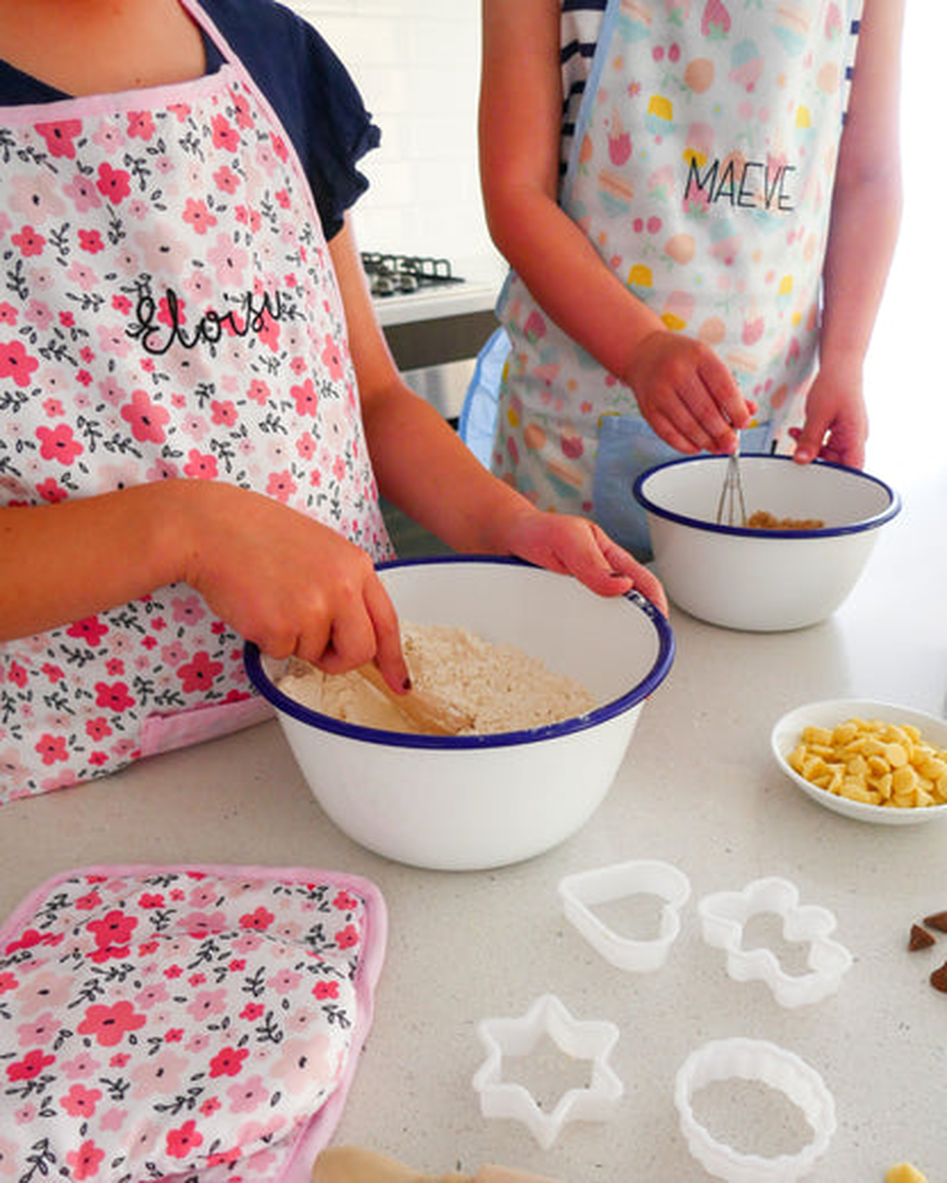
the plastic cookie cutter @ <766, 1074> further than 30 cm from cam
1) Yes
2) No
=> 1
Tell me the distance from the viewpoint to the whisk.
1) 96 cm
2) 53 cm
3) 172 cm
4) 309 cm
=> 1
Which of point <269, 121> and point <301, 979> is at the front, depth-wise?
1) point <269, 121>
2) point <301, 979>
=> 2
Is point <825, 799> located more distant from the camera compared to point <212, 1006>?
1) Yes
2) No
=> 1
